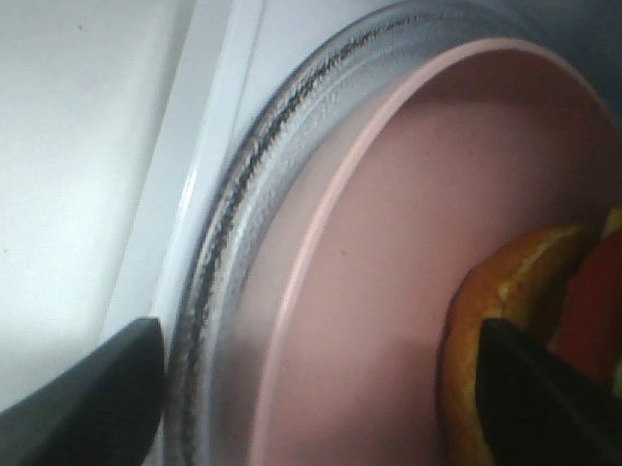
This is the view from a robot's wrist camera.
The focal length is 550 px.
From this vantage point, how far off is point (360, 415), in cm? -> 16.6
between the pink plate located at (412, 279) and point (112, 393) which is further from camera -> pink plate located at (412, 279)
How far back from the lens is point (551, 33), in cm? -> 25.4
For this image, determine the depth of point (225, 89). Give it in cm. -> 14.5
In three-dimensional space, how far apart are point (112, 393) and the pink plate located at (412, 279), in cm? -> 11.2
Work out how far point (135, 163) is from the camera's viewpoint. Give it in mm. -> 179
